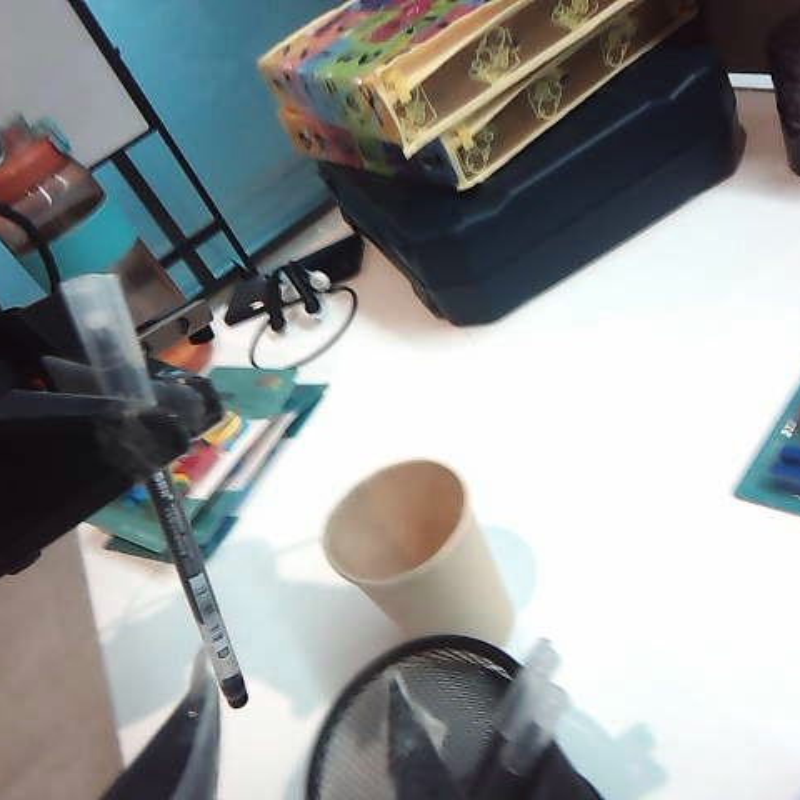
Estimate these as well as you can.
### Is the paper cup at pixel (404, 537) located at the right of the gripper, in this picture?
Yes

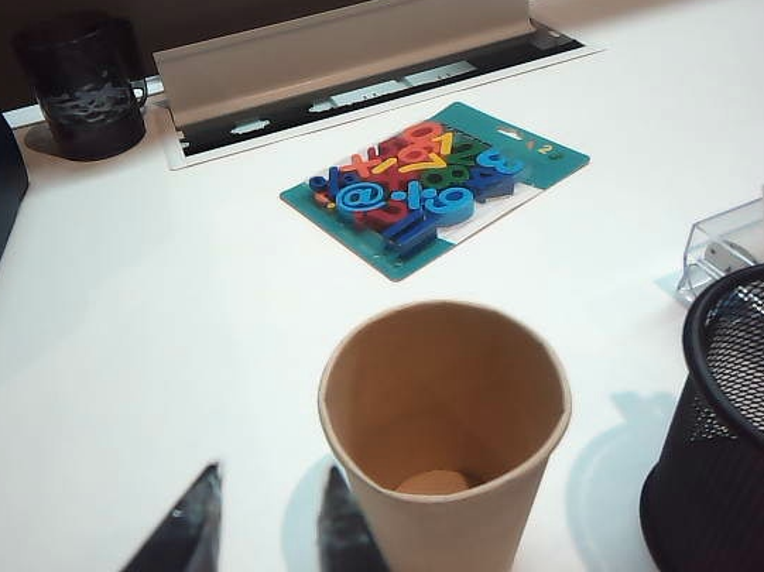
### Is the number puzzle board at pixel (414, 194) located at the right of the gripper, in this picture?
Yes

